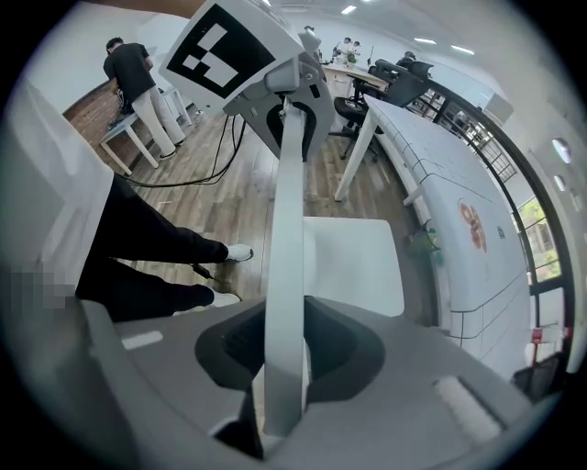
1. What's the spatial distance between the surface at <240, 207> and the surface at <180, 197>? (in cm) Number only.
68.4
2. What's the spatial distance between the surface at <215, 198> and the surface at <252, 209>? (in cm) Number only.
37.2
3. What's the spatial distance between the surface at <203, 213> and the surface at <373, 218>? (in cm) Number only.
142.1
